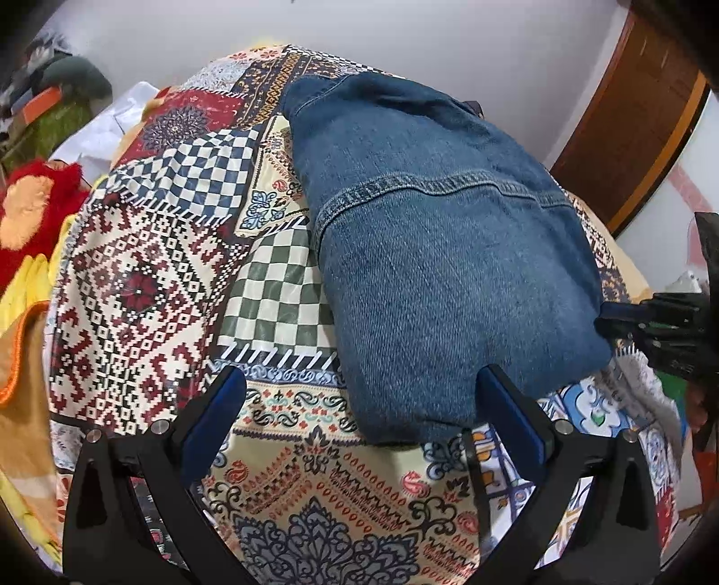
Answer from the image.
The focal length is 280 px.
nearer item, the point at column 517, row 198 vs the point at column 176, row 120 ... The point at column 517, row 198.
quilt visible ... True.
the point at column 306, row 124 camera range ... 8 inches.
pixel of the folded jeans ... column 441, row 252
